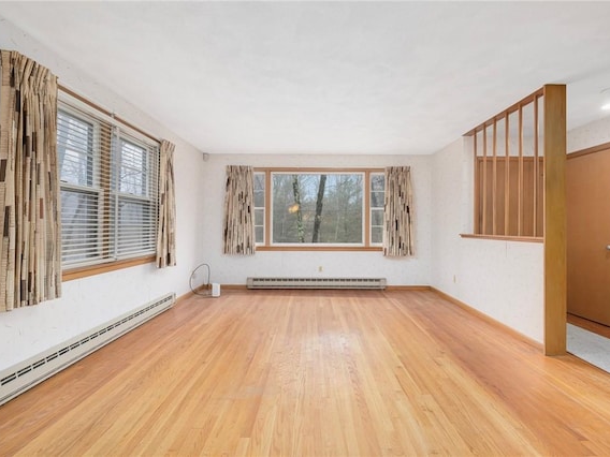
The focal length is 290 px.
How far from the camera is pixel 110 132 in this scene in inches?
116

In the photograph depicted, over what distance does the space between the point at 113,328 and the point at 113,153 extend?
1.74m

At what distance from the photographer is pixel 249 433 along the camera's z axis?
1.58 m

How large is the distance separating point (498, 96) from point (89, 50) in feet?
11.9

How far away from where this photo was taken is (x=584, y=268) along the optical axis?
11.6ft

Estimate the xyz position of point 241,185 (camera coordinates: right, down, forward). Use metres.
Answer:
(-1.14, -0.78, 5.23)

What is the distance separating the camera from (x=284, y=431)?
1.59 meters

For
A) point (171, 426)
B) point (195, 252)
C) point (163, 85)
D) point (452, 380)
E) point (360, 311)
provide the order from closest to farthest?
point (171, 426) < point (452, 380) < point (163, 85) < point (360, 311) < point (195, 252)

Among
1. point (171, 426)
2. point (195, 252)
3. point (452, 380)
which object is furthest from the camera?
point (195, 252)

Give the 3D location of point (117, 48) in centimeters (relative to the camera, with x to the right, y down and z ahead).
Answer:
(-140, -135, 222)

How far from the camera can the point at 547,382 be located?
81.1 inches

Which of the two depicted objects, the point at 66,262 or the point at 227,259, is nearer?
the point at 66,262

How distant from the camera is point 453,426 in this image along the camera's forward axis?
1605 millimetres

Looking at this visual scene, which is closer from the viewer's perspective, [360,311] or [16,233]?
[16,233]

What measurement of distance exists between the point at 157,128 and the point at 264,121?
4.60 feet

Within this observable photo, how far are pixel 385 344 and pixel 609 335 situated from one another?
249 cm

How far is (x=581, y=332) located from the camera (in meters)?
3.09

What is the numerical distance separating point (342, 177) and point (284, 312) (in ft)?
8.95

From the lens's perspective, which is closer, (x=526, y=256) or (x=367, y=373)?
(x=367, y=373)

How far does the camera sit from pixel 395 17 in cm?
179

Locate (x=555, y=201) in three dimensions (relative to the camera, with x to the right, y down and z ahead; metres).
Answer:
(2.29, -0.25, 2.57)

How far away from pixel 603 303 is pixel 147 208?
5.57m

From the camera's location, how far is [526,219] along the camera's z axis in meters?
3.85
